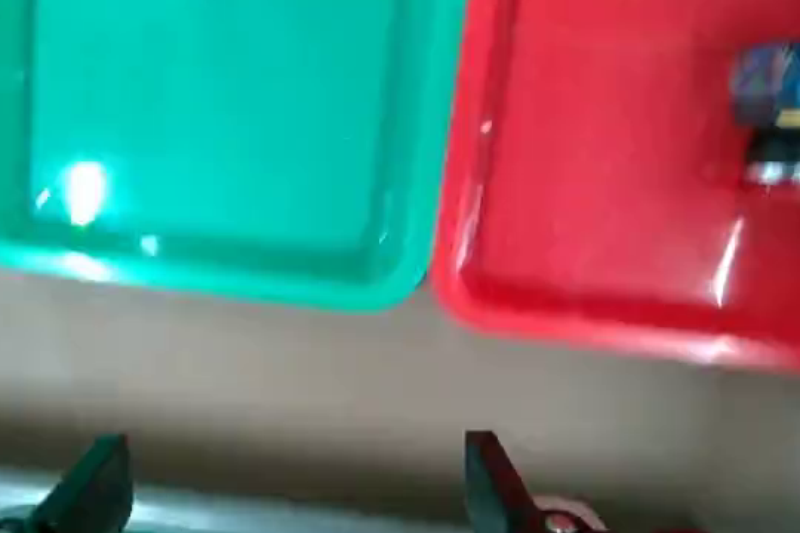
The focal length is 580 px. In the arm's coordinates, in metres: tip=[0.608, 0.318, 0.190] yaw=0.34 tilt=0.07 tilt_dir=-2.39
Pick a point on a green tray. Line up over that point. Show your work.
Green tray: at (202, 68)
Spot straight below the gripper: (337, 296)
Gap right in the image ≈ -0.077 m
Gap up in the image ≈ 0.123 m
Image right, in the arm's axes = (cos(yaw), sin(yaw)) = (cos(0.34), sin(0.34)) = (0.943, 0.333)
Image up, in the arm's axes = (-sin(yaw), cos(yaw)) = (-0.333, 0.943)
Move = gap right · image right + gap up · image up = -0.077 · (0.943, 0.333) + 0.123 · (-0.333, 0.943) = (-0.114, 0.090) m
Target = tip + move = (0.608, 0.318) + (-0.114, 0.090) = (0.494, 0.408) m
Length of the move = √((-0.114)² + 0.090²) = 0.145 m
Lined up already (within 0.02 m)? 0.145 ≥ 0.02, so no
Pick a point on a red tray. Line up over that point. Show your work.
Red tray: at (603, 224)
Spot straight below the gripper: (337, 296)
Gap right in the image ≈ 0.148 m
Gap up in the image ≈ 0.035 m
Image right, in the arm's axes = (cos(yaw), sin(yaw)) = (cos(0.34), sin(0.34)) = (0.943, 0.333)
Image up, in the arm's axes = (-sin(yaw), cos(yaw)) = (-0.333, 0.943)
Move = gap right · image right + gap up · image up = 0.148 · (0.943, 0.333) + 0.035 · (-0.333, 0.943) = (0.128, 0.082) m
Target = tip + move = (0.608, 0.318) + (0.128, 0.082) = (0.736, 0.400) m
Length of the move = √(0.128² + 0.082²) = 0.152 m
Lined up already (within 0.02 m)? 0.152 ≥ 0.02, so no
